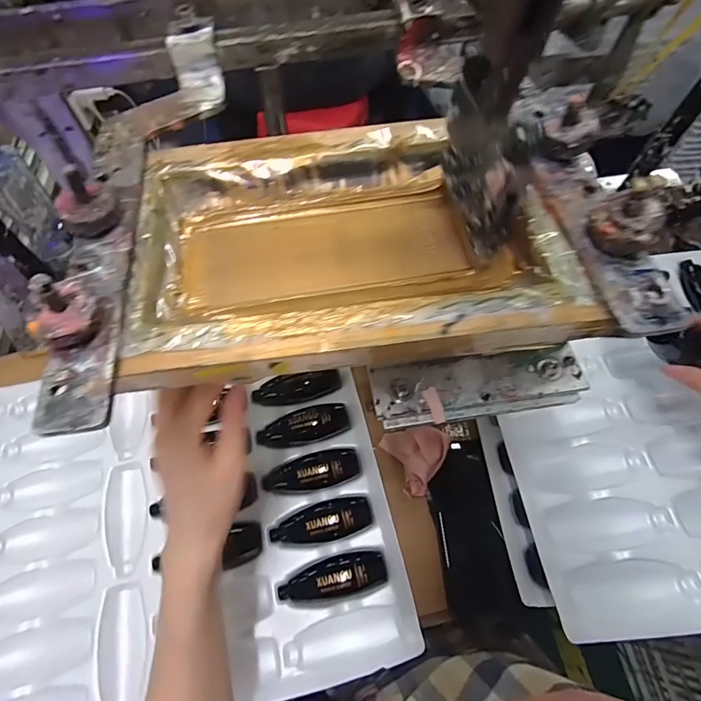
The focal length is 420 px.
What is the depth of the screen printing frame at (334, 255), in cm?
24.4
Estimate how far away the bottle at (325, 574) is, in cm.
39.3
